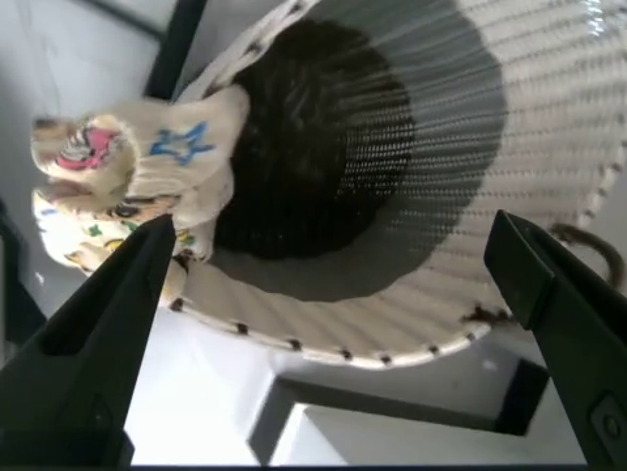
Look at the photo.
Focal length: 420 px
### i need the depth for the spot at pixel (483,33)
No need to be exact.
~20 in.

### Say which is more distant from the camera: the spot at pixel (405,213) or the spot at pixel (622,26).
The spot at pixel (405,213).

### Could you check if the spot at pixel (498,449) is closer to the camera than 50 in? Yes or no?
Yes.

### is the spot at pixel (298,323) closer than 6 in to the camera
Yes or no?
No.

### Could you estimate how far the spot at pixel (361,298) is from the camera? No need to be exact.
~17 in.

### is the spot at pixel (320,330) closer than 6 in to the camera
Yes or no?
No.

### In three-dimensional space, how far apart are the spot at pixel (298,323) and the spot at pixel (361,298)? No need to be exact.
~5 in.

